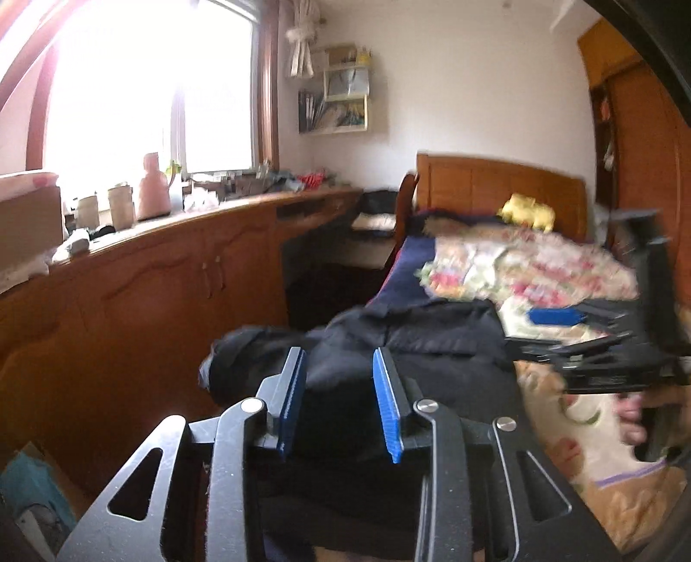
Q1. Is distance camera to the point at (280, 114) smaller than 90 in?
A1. Yes

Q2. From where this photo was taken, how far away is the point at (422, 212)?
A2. 1661 mm

